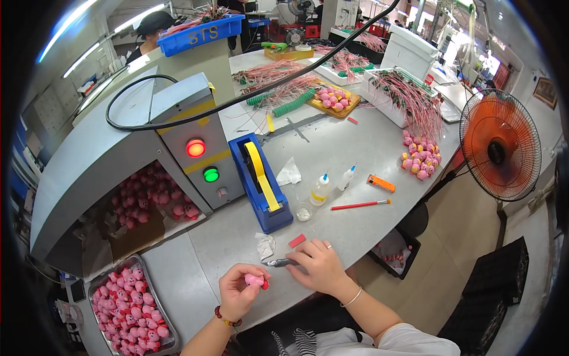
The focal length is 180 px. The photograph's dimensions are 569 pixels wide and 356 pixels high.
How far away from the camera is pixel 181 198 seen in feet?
1.221

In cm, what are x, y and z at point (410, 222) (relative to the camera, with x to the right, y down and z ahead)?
(90.0, 26.8, 114.8)

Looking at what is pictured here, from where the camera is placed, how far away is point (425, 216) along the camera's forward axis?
3.810ft

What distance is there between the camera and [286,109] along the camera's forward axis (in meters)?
0.574

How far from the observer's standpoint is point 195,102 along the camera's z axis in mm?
181

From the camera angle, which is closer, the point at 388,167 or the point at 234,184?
the point at 234,184

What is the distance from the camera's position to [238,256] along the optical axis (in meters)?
0.354

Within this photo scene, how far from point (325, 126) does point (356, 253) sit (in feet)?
1.288

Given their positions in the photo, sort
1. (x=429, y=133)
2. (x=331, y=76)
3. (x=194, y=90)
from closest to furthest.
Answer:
(x=194, y=90), (x=429, y=133), (x=331, y=76)

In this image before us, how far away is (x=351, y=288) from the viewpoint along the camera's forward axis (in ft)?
1.002

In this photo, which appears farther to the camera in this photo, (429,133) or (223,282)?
(429,133)

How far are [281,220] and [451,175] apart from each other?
1053 millimetres

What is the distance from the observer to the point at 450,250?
107.3 centimetres

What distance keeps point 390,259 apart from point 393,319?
89.6cm

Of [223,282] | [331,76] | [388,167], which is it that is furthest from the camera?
[331,76]

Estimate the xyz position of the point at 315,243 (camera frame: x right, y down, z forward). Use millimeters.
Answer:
(45, 108, 334)

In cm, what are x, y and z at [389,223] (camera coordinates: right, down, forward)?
(24.5, 9.1, 40.2)

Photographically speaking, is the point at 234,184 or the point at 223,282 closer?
the point at 223,282

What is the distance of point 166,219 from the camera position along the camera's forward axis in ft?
1.151

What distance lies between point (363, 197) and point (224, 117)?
0.505m

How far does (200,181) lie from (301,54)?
92.7cm

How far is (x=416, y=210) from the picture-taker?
3.870 feet

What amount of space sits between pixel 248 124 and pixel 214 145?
33.2cm
